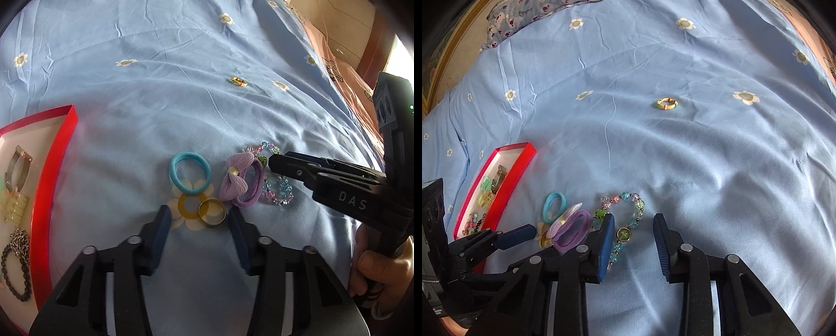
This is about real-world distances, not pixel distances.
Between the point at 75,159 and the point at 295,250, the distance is 20.2 cm.
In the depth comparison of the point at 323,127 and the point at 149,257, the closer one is the point at 149,257.
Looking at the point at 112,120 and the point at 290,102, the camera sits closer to the point at 112,120.
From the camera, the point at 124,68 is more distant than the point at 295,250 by 15.9 cm.
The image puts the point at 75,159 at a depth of 13.1 cm.
